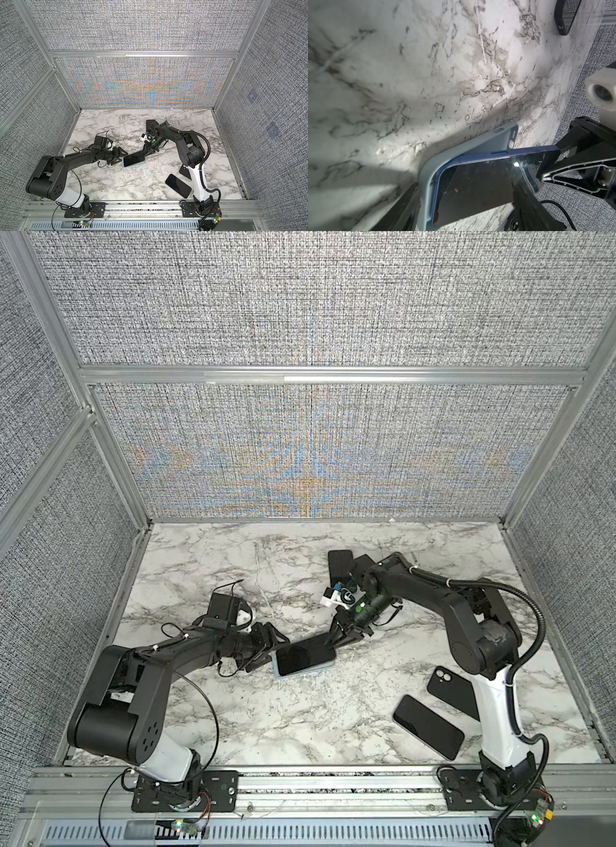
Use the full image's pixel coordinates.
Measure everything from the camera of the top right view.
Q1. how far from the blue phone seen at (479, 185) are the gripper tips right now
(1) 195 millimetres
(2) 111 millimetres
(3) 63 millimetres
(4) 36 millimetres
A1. (4)

